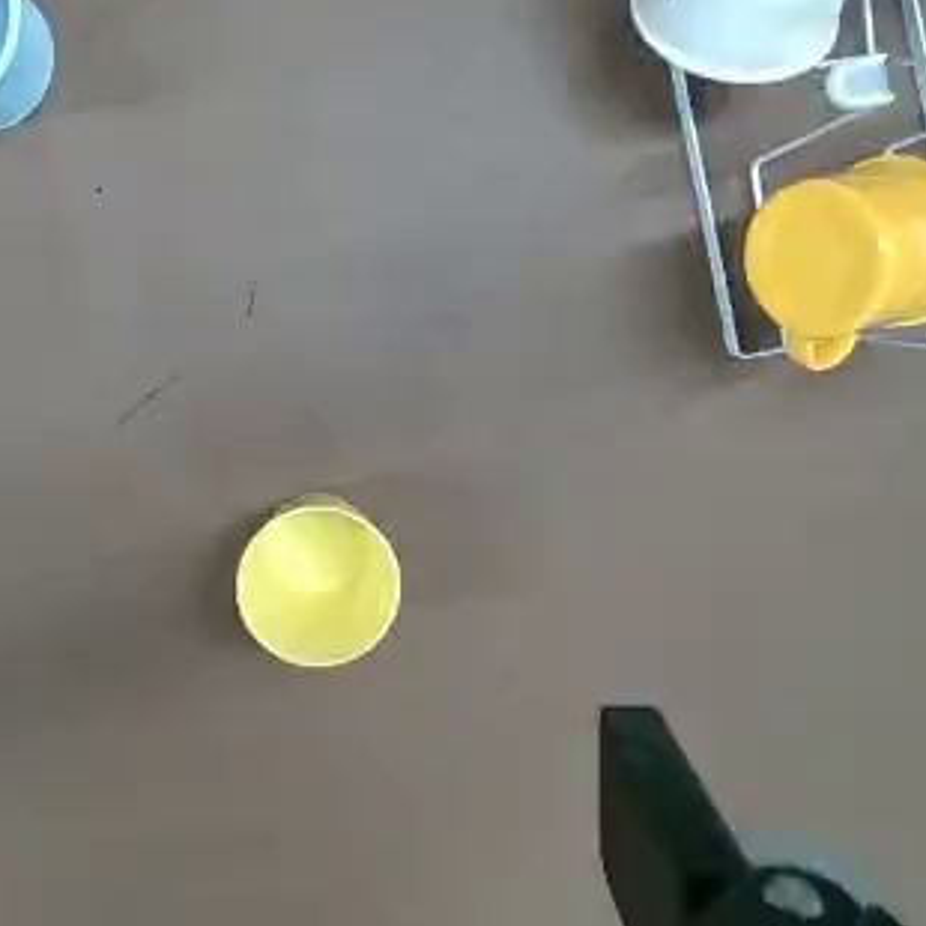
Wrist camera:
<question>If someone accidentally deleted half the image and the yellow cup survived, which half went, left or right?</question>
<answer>Right.</answer>
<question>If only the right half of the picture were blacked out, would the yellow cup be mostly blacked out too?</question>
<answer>No.</answer>
